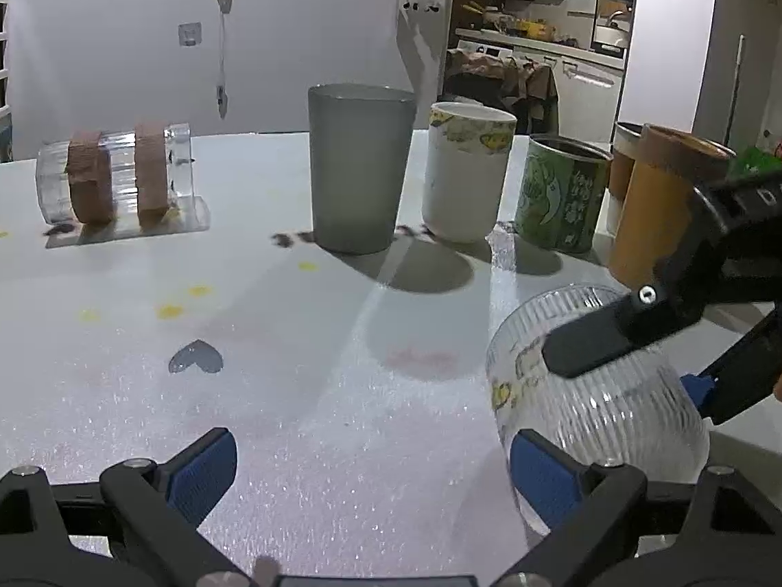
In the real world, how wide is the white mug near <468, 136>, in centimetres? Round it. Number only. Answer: 6
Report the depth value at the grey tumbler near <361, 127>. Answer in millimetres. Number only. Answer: 309
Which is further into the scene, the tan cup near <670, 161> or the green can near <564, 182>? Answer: green can
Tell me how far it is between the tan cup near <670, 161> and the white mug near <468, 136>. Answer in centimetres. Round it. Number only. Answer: 14
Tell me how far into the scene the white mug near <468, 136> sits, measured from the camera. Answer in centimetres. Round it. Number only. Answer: 34
